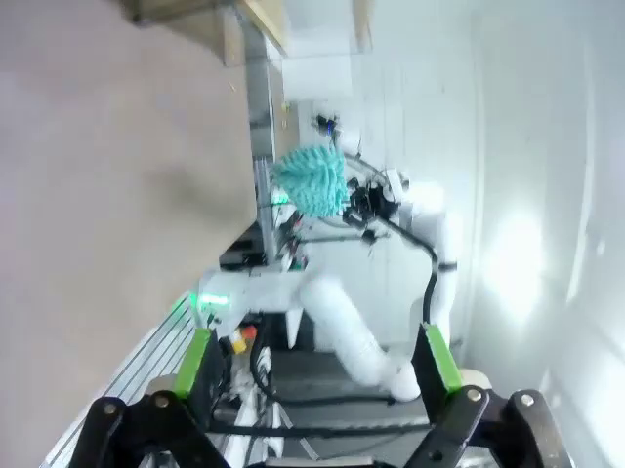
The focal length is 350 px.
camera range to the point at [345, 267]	4.0 metres
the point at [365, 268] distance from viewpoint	4.0 metres
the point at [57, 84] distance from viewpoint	0.3 metres
